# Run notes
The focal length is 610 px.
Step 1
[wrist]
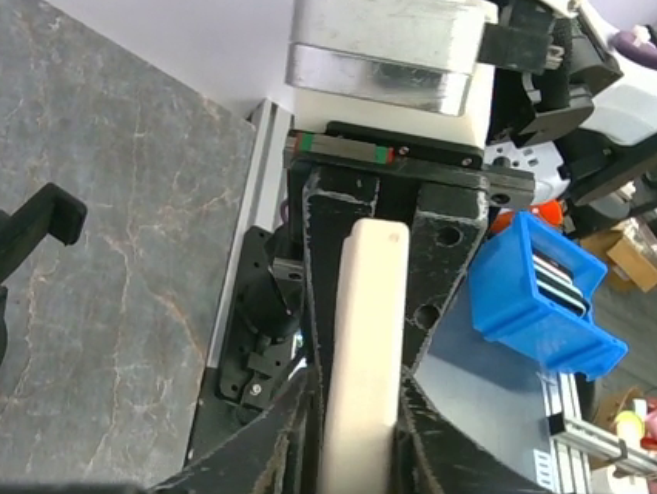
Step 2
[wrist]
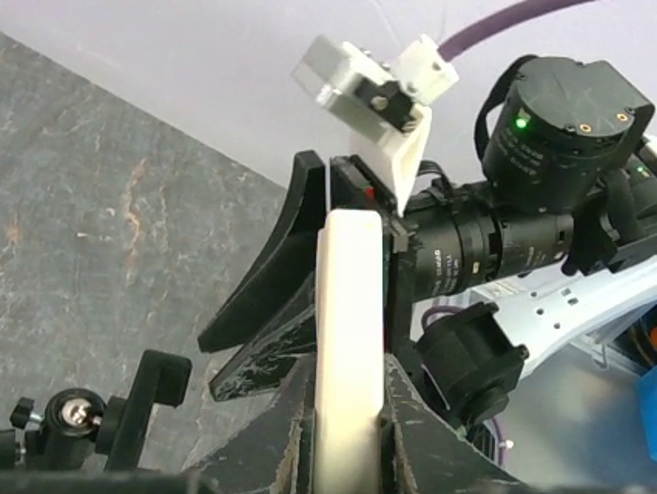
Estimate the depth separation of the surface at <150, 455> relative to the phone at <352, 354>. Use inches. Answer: 14
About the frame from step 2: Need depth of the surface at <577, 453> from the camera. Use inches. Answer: 26
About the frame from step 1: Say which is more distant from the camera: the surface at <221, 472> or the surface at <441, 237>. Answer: surface at <441, 237>
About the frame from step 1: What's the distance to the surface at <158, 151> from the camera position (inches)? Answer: 25
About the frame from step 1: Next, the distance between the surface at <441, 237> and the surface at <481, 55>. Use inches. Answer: 2
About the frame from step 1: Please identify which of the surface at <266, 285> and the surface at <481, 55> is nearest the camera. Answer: surface at <481, 55>
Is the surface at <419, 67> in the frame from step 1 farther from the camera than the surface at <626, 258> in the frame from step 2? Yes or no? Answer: no
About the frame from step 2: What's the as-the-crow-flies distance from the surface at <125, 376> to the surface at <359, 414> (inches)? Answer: 17
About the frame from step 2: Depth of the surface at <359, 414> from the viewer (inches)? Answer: 4
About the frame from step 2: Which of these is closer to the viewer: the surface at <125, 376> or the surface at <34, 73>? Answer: surface at <125, 376>
